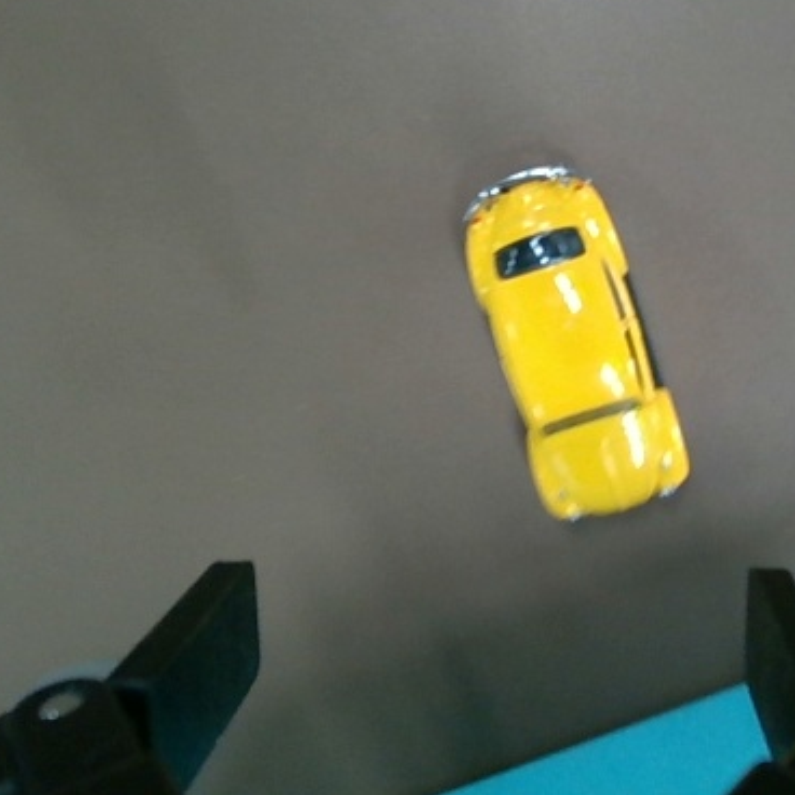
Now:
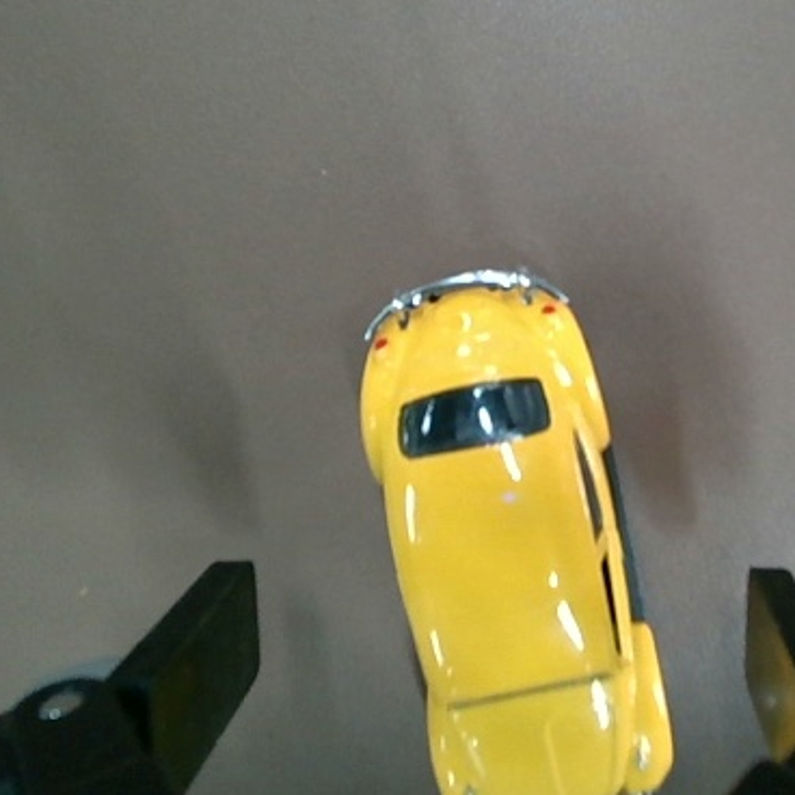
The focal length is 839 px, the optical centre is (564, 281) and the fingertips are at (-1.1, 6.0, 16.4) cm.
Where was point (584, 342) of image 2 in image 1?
[604, 207]
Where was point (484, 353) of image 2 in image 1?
[540, 215]
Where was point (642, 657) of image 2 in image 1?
[662, 404]
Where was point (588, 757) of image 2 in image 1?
[632, 462]
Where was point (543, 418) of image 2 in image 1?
[580, 249]
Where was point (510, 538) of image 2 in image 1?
[567, 322]
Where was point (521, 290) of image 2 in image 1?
[560, 178]
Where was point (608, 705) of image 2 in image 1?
[641, 428]
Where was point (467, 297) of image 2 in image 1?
[527, 186]
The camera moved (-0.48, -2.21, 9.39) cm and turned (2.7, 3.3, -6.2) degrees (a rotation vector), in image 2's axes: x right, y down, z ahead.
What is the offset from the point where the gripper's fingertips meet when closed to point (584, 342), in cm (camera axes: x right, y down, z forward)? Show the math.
Match in image 1: (604, 207)
Lens distortion: small
Without the rotation = (604, 207) rotated by (-2.7, -3.3, 6.2) degrees = (561, 249)
Shift in y = 249 - 342 = -93 px
Pixels from centre = 249 - 281 = -32 px
Depth = (focal length × move down - pixels from centre × move ahead) / shift = (839 × (-2.21) - (-32) × 9.39) / (-93) = (-1854.19 - (-300.48)) / (-93) = -1553.71 / (-93) = 16.7 cm
Right of the camera = (x - centre x) × depth / focal length = (584 - 564) × 16.7 / 839 = 0.4 cm
Down from the camera = (y - centre y) × depth / focal length = (342 - 281) × 16.7 / 839 = 1.2 cm
Offset = (right, down, depth) - fingertips = (0.4, 1.2, 16.7) - (-1.1, 6.0, 16.4) = (1.5, -4.8, 0.3) cm
Between the fingers? no
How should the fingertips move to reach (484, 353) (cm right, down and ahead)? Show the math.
Match in image 1: (540, 215)
Lens distortion: small
Without the rotation = (540, 215) rotated by (-2.7, -3.3, 6.2) degrees = (497, 250)
Shift in y = 250 - 353 = -103 px
Pixels from centre = 250 - 281 = -31 px
Depth = (focal length × move down - pixels from centre × move ahead) / shift = (839 × (-2.21) - (-31) × 9.39) / (-103) = (-1854.19 - (-291.09)) / (-103) = -1563.1 / (-103) = 15.2 cm
Right of the camera = (x - centre x) × depth / focal length = (484 - 564) × 15.2 / 839 = -1.4 cm
Down from the camera = (y - centre y) × depth / focal length = (353 - 281) × 15.2 / 839 = 1.3 cm
Offset = (right, down, depth) - fingertips = (-1.4, 1.3, 15.2) - (-1.1, 6.0, 16.4) = (-0.3, -4.7, -1.2) cm
Between the fingers? no
